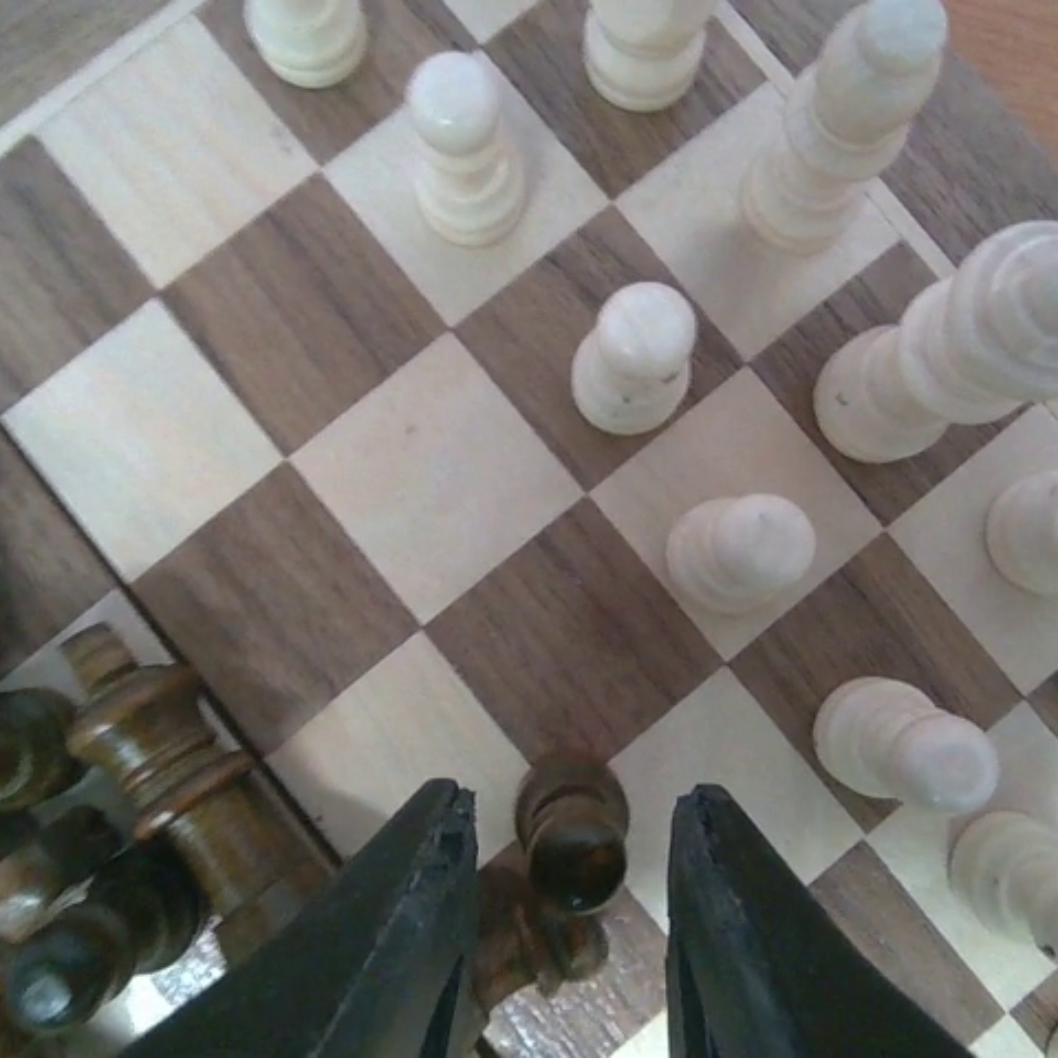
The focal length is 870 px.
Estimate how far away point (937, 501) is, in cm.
12.2
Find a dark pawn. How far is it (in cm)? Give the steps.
Pixel: (142, 913)
Edges: (72, 906), (126, 981)
Apparent span = √((126 − 72)² + (981 − 906)²) = 92 px
Physical span ≈ 1.0 cm
Depth = focal length × physical span / apparent span = 870 × 1.0 / 92 = 9.5 cm
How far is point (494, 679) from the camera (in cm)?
12.0
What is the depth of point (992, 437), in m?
0.123
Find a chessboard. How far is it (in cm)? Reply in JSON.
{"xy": [274, 435], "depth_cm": 12.2}
